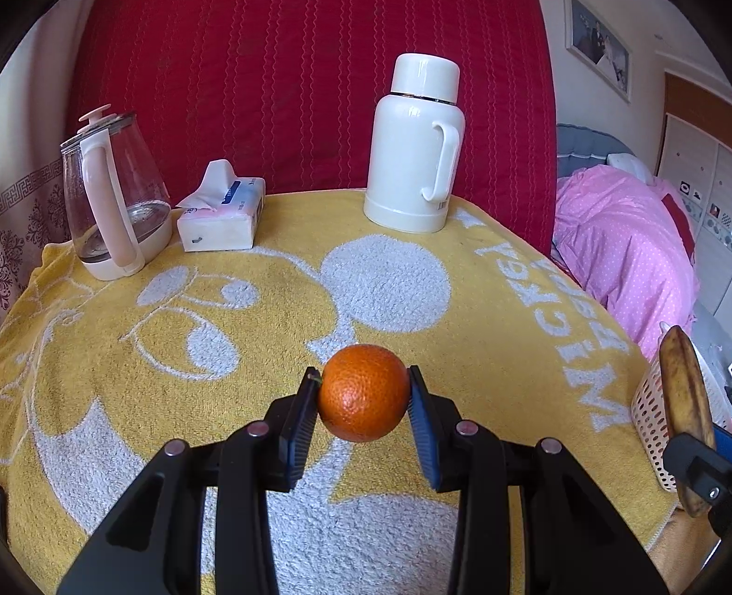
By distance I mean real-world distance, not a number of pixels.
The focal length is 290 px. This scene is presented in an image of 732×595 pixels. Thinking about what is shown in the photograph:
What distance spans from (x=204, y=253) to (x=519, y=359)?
34.9cm

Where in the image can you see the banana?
(683, 403)

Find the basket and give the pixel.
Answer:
(648,412)

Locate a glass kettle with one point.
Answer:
[113, 193]

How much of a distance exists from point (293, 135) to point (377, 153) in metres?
0.414

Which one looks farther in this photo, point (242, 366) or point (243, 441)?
point (242, 366)

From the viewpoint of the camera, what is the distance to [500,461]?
6.1 cm

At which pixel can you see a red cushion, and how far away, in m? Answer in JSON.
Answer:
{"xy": [295, 86], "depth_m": 0.570}

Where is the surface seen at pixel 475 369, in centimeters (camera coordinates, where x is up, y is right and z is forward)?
(-5.7, 8.6, 20.9)

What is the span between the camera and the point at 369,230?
36.7 cm

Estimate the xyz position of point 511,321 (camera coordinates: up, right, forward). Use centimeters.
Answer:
(-2.3, 14.3, 25.5)

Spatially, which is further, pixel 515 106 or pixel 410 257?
pixel 515 106

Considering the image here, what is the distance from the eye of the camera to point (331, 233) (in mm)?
350

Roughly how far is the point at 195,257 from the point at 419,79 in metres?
0.338

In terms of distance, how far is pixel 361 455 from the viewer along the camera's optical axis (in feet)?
0.498

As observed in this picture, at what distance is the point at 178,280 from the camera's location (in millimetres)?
253

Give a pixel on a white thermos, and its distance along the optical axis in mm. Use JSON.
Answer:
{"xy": [416, 147], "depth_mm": 303}

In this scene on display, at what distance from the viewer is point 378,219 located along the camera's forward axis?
1.253 ft

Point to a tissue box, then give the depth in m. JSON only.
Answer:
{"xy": [220, 212], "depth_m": 0.277}

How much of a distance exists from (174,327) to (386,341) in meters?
0.179

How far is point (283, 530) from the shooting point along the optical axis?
0.110 meters

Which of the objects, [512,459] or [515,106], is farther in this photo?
[515,106]

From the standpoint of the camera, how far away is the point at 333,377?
0.330 feet
